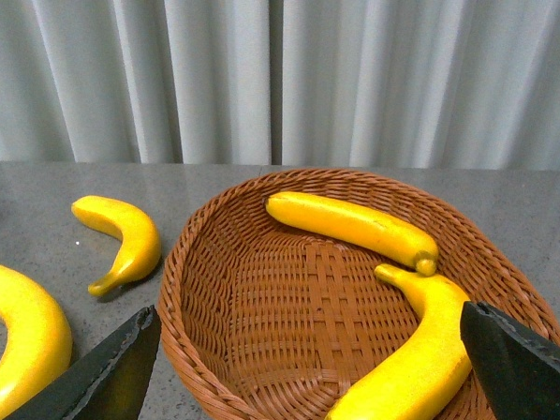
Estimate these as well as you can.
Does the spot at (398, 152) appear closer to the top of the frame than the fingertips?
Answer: yes
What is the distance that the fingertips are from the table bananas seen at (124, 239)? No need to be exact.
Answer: approx. 31cm
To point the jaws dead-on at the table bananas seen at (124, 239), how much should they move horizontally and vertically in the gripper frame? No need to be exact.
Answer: left: 15cm, down: 13cm
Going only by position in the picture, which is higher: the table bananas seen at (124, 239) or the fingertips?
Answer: the table bananas seen at (124, 239)
